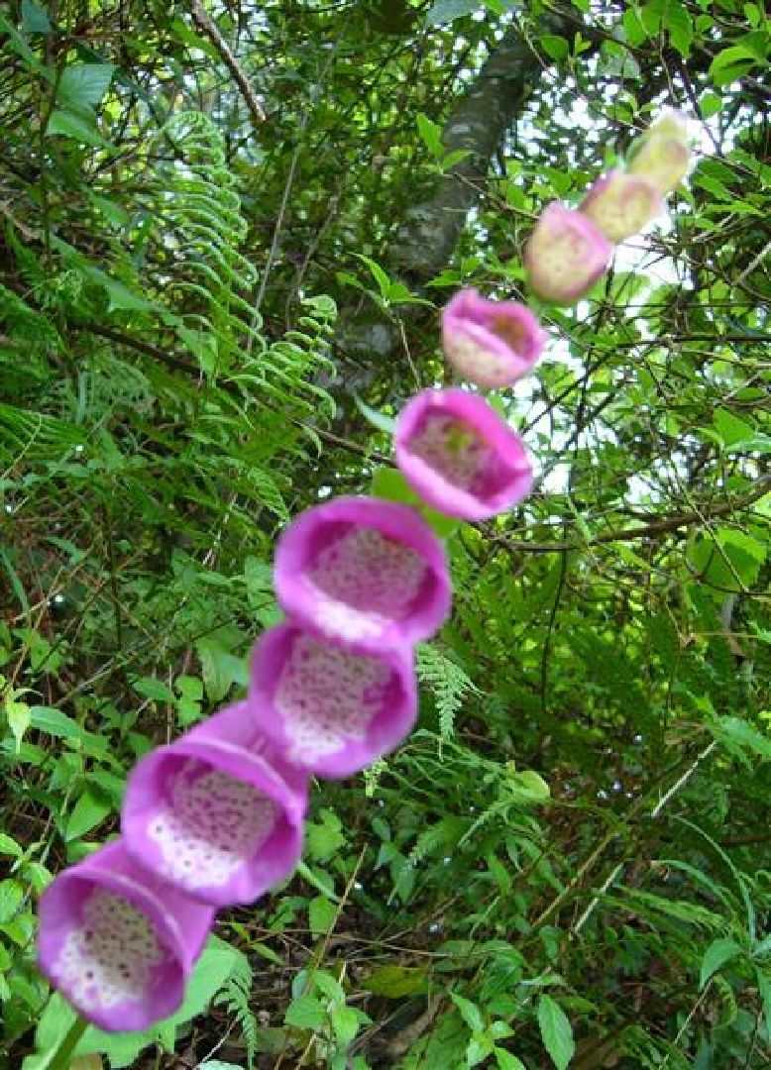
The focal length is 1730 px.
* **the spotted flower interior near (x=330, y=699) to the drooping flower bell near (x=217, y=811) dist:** 0.028 m
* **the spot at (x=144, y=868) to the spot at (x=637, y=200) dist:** 0.152 m
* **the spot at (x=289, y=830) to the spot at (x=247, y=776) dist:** 0.012 m
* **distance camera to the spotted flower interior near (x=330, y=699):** 0.307 m
